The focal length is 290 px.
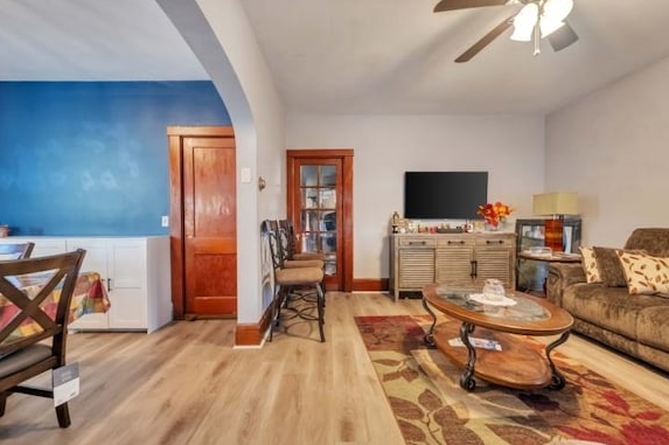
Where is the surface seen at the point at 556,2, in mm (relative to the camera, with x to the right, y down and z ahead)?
(1289, -1273, 1730)

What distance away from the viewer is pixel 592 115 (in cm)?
358

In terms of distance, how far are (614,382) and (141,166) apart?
4.43 meters

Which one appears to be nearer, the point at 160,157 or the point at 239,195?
the point at 239,195

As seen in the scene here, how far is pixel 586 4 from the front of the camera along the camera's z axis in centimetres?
208

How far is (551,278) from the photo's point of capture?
2.92 meters

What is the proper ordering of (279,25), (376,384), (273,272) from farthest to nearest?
(273,272), (279,25), (376,384)

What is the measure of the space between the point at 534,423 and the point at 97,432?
229 centimetres

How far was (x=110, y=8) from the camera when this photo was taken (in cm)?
215

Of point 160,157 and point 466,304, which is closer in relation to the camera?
point 466,304

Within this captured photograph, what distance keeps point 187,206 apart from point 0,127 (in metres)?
2.16

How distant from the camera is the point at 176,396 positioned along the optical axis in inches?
71.4

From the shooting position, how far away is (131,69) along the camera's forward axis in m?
2.94

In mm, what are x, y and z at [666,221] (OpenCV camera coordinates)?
(3182, -8, 2815)

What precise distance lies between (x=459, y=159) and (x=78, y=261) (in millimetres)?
4401

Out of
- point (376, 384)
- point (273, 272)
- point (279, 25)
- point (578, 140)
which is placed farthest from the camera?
point (578, 140)

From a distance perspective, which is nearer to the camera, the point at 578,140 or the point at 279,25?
the point at 279,25

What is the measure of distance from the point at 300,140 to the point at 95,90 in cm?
235

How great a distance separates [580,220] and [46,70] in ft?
20.5

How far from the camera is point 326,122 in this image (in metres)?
4.30

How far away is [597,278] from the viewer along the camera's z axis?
8.76ft

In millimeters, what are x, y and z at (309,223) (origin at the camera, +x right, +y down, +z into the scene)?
(-366, 22, 4388)

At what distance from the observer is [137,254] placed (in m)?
2.81
